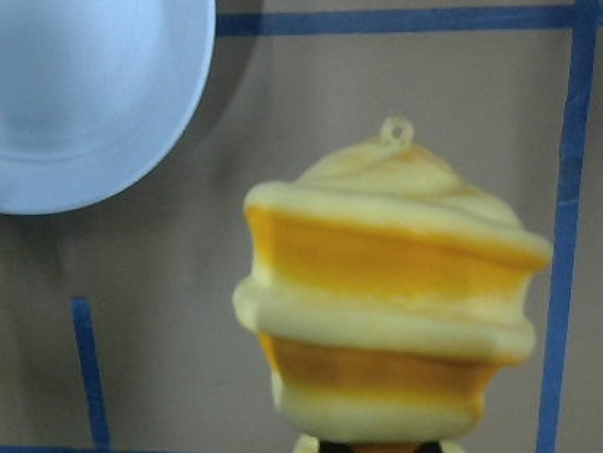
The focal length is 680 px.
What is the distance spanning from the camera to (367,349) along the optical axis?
0.118 metres

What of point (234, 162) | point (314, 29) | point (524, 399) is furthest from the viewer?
point (524, 399)

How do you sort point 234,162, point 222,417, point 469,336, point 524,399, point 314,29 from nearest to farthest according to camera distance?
1. point 469,336
2. point 314,29
3. point 234,162
4. point 524,399
5. point 222,417

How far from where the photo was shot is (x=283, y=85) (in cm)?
31.1

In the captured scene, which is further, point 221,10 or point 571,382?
point 571,382

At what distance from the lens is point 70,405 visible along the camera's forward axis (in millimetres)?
391

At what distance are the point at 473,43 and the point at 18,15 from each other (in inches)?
8.21

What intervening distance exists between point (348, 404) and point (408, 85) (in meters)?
0.206

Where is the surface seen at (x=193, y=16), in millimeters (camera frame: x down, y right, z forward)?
(-90, -47, 290)

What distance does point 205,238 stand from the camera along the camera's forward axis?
0.345 m

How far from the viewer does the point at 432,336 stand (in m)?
0.115

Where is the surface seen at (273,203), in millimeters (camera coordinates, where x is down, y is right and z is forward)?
(-4, -5, 124)

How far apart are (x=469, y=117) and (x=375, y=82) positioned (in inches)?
1.80

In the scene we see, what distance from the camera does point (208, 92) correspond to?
318mm

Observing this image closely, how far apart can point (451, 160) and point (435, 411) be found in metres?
0.204

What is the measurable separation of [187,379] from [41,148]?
0.144 meters

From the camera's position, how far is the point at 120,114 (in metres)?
0.324

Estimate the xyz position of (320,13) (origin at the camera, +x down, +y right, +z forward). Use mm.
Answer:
(-94, 8, 297)

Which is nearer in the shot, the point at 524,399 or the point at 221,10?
the point at 221,10

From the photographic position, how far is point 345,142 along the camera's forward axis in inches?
12.50

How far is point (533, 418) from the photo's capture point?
35.9cm

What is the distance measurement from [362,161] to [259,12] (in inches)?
7.66

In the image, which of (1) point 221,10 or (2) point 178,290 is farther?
(2) point 178,290
